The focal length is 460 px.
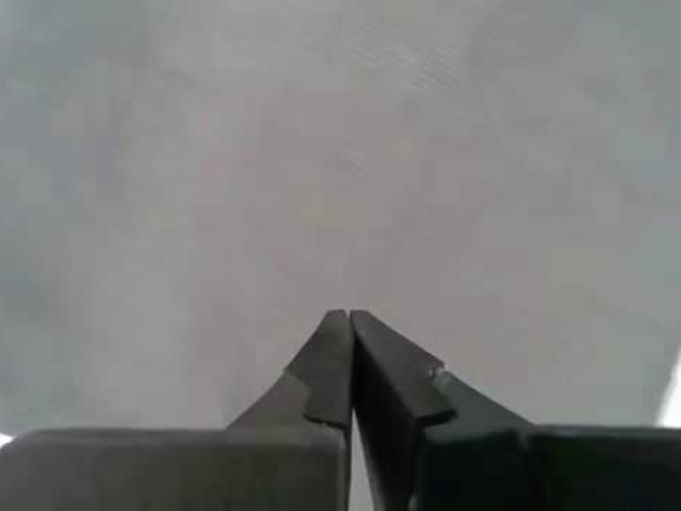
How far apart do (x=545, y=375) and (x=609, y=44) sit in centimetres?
16.4

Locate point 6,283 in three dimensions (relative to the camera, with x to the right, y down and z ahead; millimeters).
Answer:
(-131, 11, 169)

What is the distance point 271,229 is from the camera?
0.194m

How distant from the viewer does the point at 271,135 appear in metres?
0.195

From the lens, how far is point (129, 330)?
17.9cm

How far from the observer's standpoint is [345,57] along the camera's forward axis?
0.203 metres

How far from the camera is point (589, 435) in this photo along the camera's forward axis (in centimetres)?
3.7

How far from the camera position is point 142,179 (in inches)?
7.15

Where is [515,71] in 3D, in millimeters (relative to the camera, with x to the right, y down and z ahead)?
(82, -87, 223)

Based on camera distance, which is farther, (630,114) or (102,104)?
(630,114)

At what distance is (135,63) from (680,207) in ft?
0.873

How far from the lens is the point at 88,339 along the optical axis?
0.176 meters

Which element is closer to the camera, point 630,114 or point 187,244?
point 187,244

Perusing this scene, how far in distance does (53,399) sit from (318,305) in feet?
0.371

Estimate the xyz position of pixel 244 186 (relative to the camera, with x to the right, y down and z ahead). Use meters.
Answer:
(-0.041, -0.029, 0.192)

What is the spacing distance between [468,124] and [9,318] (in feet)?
0.695

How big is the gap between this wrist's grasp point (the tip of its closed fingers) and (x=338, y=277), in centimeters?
9.1

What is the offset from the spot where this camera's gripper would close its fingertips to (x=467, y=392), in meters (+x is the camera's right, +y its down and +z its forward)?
(0.017, 0.000, -0.041)

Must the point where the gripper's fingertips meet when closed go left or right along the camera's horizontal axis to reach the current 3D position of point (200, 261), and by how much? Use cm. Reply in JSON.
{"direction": "left", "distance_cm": 5.9}

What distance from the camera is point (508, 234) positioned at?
22.0cm

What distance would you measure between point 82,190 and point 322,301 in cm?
10.8

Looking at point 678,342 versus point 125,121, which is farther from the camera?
point 678,342

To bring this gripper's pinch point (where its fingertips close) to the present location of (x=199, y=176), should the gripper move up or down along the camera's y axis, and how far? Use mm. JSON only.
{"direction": "up", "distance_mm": 53}

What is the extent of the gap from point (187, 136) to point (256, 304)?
0.247ft

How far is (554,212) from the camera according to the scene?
0.740 feet
